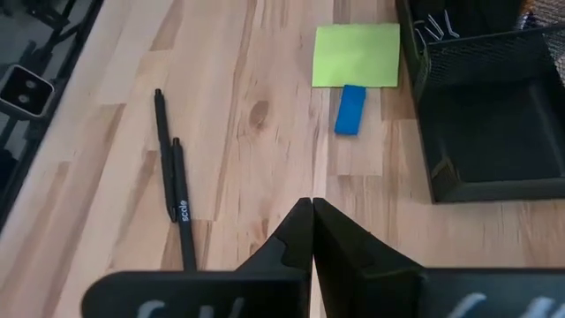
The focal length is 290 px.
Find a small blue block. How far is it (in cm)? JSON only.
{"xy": [348, 123], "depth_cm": 23.9}
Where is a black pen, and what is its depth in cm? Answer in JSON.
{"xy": [181, 189], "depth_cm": 24.6}
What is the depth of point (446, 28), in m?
0.249
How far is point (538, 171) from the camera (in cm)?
19.9
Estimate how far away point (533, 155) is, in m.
0.204
